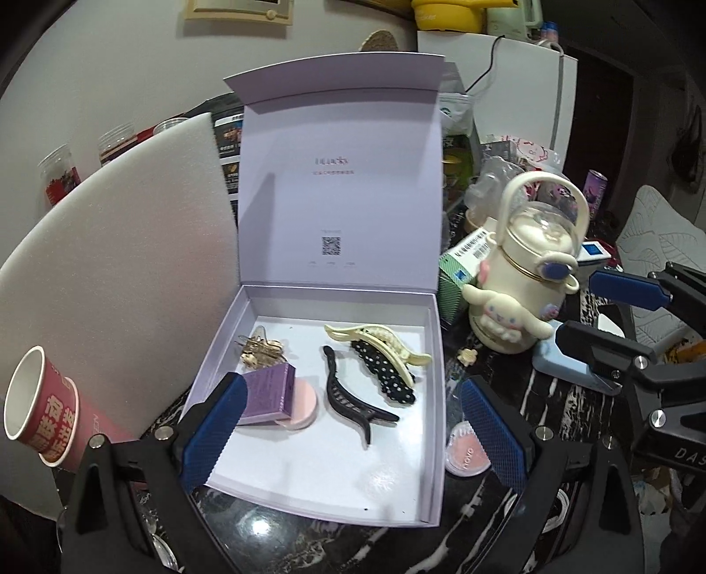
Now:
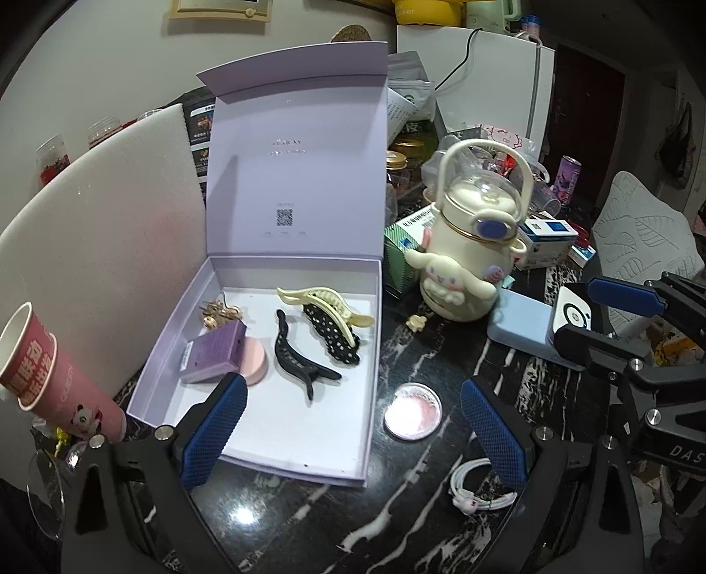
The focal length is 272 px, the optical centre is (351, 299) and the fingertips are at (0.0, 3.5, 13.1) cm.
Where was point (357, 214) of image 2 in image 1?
[410, 244]
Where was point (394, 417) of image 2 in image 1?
[451, 455]
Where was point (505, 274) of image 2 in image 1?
[558, 310]
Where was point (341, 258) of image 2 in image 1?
[393, 291]
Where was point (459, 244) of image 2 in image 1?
[519, 282]
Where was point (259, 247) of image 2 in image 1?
[301, 277]
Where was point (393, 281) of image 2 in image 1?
[444, 314]
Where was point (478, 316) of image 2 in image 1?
[526, 348]
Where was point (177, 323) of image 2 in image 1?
[213, 361]
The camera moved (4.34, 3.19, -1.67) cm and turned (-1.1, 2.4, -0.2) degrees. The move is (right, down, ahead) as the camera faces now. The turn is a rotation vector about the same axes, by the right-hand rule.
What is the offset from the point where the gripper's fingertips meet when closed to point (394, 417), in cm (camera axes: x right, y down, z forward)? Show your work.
In image 1: (451, 455)
Lens distortion: too large to triangulate
Estimated depth ≈ 22.6 cm
Right of the camera ≈ 3.9 cm
Down from the camera ≈ 10.7 cm
Offset = (right, down, depth) - fingertips = (3.9, 10.7, 22.6) - (0.0, 3.5, 13.1) = (3.9, 7.2, 9.5) cm
Between the fingers? no
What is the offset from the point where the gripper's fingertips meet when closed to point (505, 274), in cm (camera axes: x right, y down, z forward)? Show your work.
In image 1: (558, 310)
Lens distortion: too large to triangulate
Estimated depth ≈ 23.9 cm
Right of the camera ≈ 15.4 cm
Down from the camera ≈ -2.5 cm
Offset = (right, down, depth) - fingertips = (15.4, -2.5, 23.9) - (0.0, 3.5, 13.1) = (15.4, -6.0, 10.8) cm
Between the fingers? no
